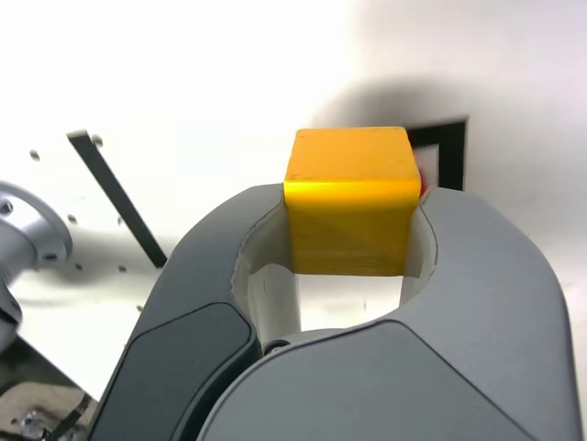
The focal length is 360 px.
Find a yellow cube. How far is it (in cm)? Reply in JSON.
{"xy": [348, 197], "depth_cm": 10.2}
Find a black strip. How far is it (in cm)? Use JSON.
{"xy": [115, 197], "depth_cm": 31.0}
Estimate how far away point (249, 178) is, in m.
0.279
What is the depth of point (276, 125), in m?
0.248
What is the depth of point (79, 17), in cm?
22.0
